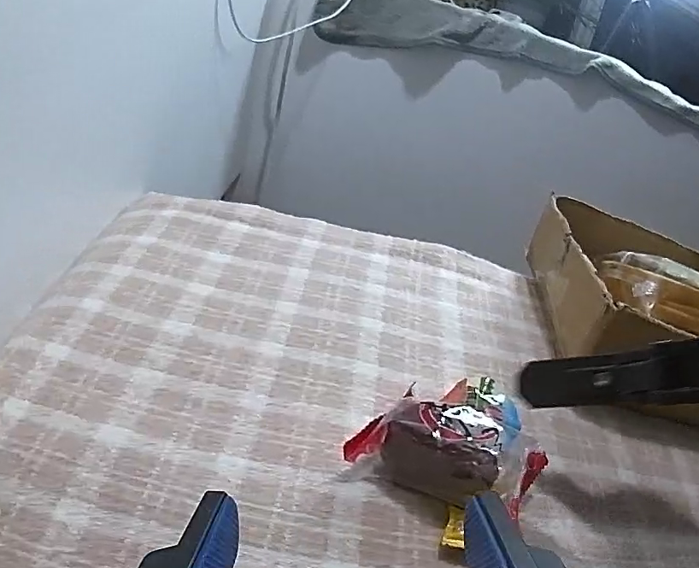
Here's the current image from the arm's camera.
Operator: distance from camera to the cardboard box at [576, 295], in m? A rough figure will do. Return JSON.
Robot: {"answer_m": 0.29}
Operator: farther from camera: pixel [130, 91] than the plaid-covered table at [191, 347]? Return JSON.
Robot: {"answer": true}
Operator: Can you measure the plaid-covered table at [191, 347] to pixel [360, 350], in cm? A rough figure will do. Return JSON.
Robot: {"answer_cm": 9}
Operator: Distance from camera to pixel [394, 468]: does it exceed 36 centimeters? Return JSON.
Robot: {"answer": false}
